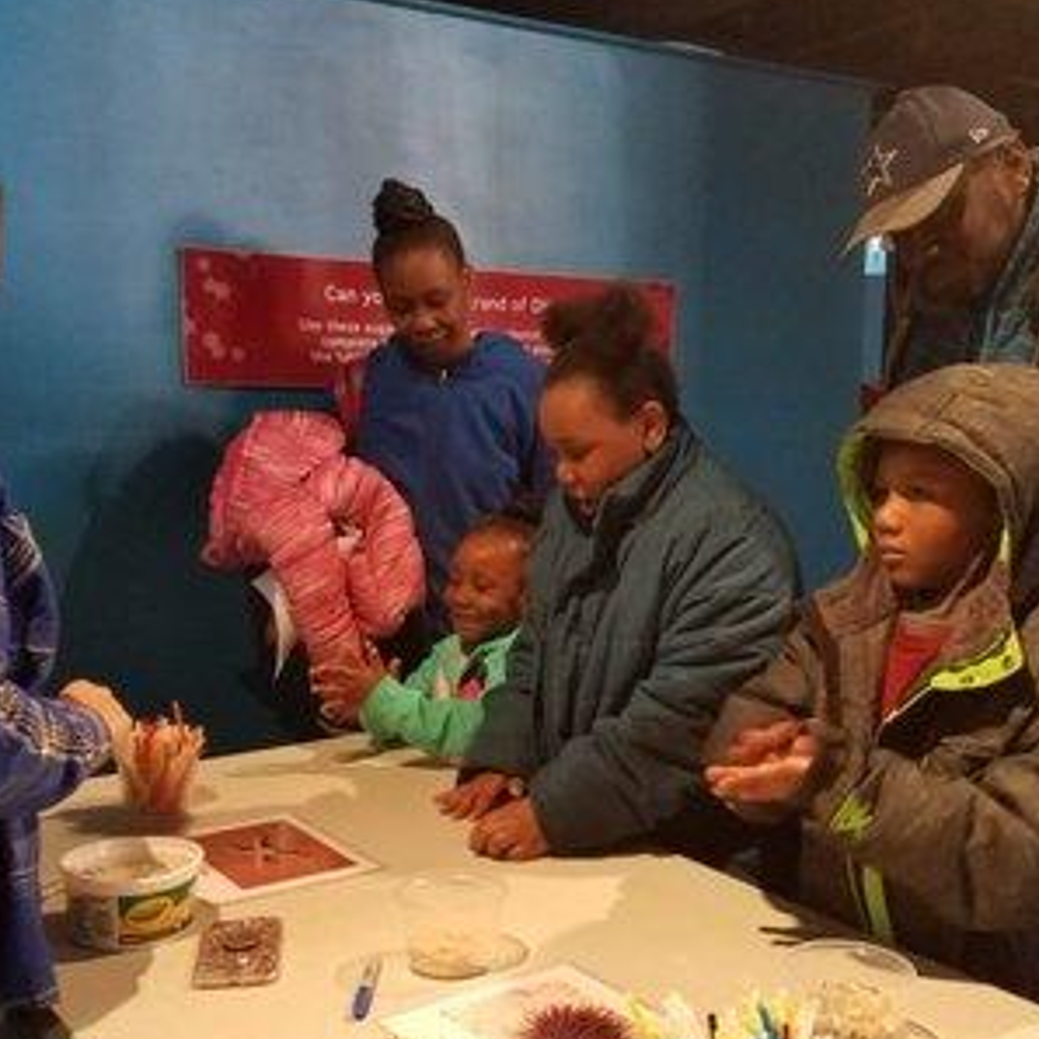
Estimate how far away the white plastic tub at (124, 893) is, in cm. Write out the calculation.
Opposite edges: (60, 870), (204, 870)
Actual span parallel to the image plane ~ 15.8 cm
Span in the image = 204 - 60 = 144 px
Focal length ~ 1420 px
Depth = focal length * actual span / span in the image = 1420 * 15.8 / 144 = 155.8 cm
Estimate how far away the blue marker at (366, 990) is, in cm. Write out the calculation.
Opposite edges: (373, 958), (357, 1022)
Actual span parallel to the image plane ~ 6.6 cm
Span in the image = sqrt((373 - 357)**2 + (1022 - 958)**2) = 66 px
Depth = focal length * actual span / span in the image = 1420 * 6.6 / 66 = 142.0 cm
